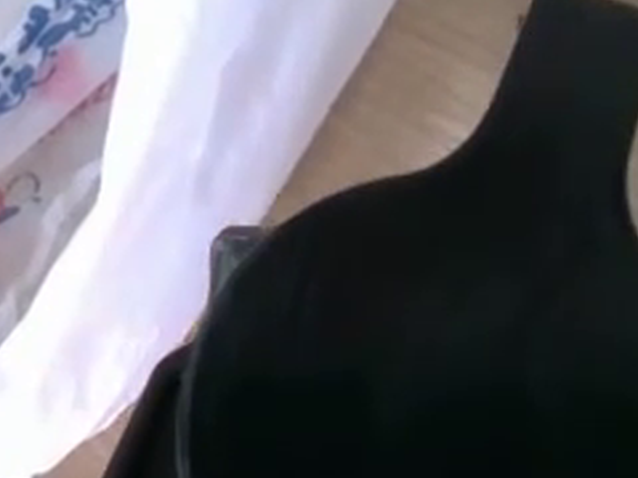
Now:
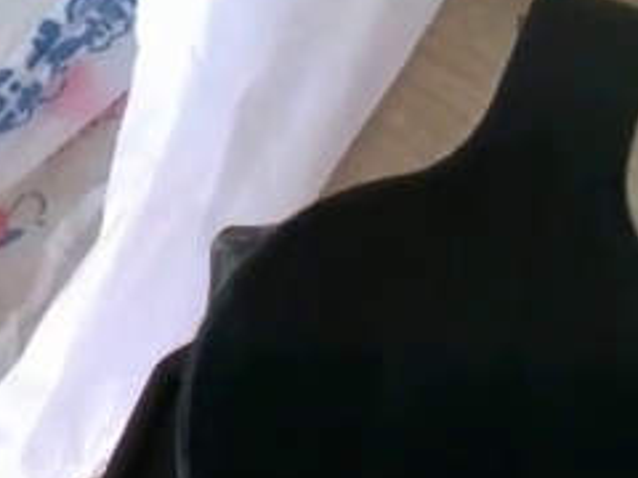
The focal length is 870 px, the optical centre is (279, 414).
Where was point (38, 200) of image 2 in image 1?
[32, 180]
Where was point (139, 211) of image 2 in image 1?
[136, 169]
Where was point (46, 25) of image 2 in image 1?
[35, 11]
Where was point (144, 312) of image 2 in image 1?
[143, 266]
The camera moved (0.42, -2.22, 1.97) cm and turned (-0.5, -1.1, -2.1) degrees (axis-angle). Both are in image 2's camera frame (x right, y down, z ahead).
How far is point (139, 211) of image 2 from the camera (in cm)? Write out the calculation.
Same point in image 1: (136, 169)
Lens distortion: small
Without the rotation = (136, 169) rotated by (0.5, 1.1, 2.1) degrees = (162, 157)
Parallax in y = 157 − 211 = -54 px
Pixels from centre = 157 − 414 = -257 px
Depth = (focal length × move down − pixels from centre × move ahead) ÷ parallax = (870 × (-2.22) − (-257) × 1.97) ÷ (-54) = (-1931.4 − (-506.29)) ÷ (-54) = -1425.11 ÷ (-54) = 26.4 cm
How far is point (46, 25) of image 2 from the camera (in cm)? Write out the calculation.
Same point in image 1: (35, 11)
Lens distortion: small
Without the rotation = (35, 11) rotated by (0.5, 1.1, 2.1) degrees = (67, -5)
Parallax in y = -5 − 25 = -30 px
Pixels from centre = -5 − 414 = -419 px
Depth = (focal length × move down − pixels from centre × move ahead) ÷ parallax = (870 × (-2.22) − (-419) × 1.97) ÷ (-30) = (-1931.4 − (-825.43)) ÷ (-30) = -1105.97 ÷ (-30) = 36.9 cm
